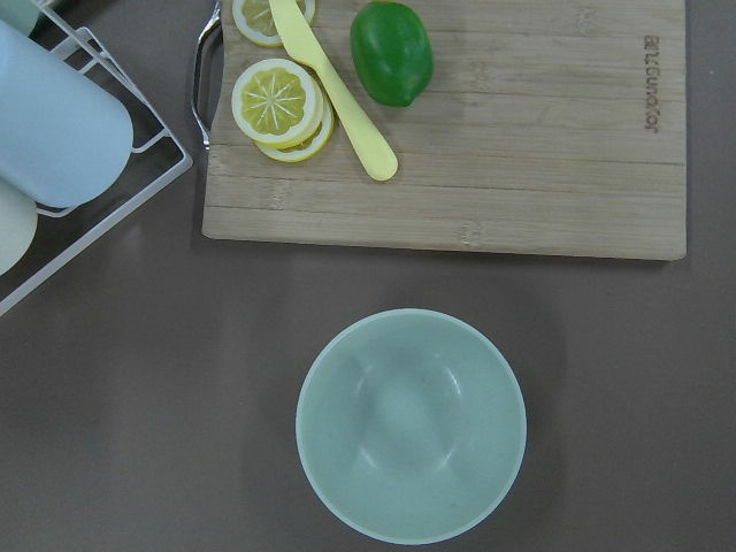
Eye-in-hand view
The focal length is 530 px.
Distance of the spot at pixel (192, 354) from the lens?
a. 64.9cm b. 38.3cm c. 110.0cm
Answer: b
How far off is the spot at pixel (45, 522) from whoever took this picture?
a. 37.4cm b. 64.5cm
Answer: a
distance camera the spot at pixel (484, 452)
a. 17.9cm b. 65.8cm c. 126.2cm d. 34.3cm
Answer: d
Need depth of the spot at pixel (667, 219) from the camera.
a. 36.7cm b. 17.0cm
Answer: a
